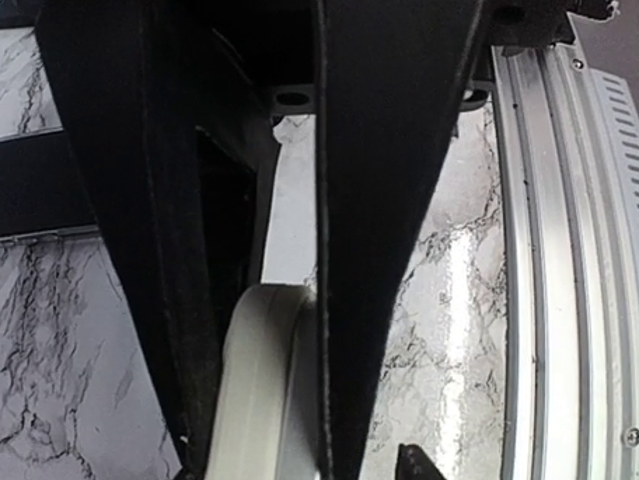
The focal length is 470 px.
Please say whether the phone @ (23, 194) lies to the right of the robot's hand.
no
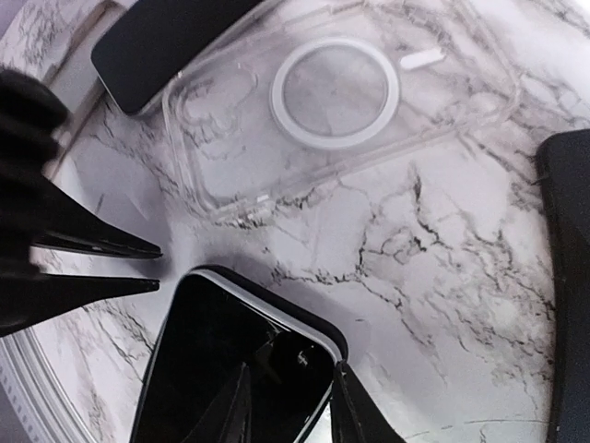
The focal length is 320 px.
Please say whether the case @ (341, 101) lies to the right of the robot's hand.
yes
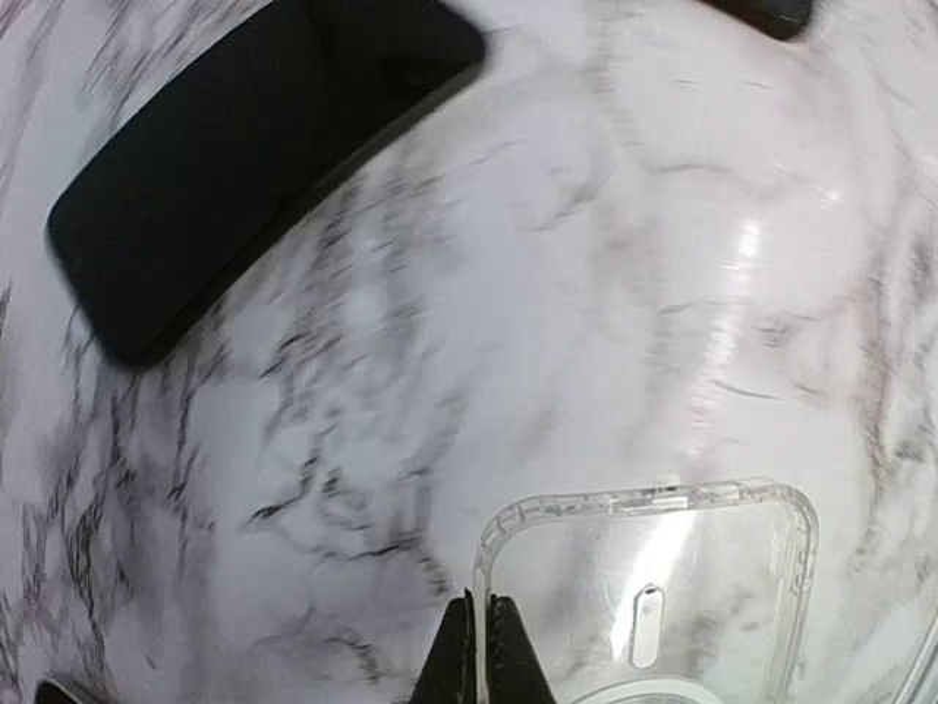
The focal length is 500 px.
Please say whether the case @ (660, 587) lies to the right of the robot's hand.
yes
